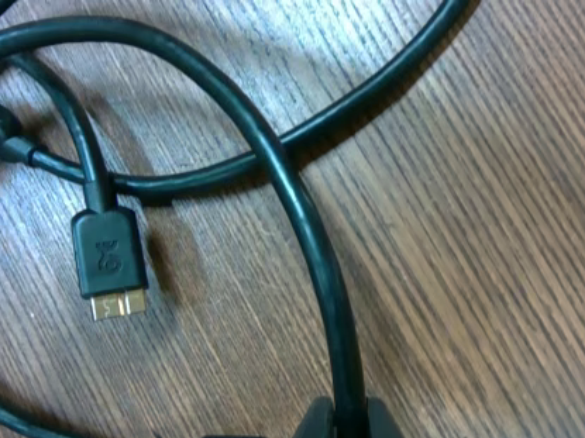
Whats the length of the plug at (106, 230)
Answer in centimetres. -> 2.7 centimeters
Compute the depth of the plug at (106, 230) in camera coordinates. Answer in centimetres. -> 11.4 centimeters
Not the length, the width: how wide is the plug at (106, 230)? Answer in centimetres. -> 1.6 centimeters
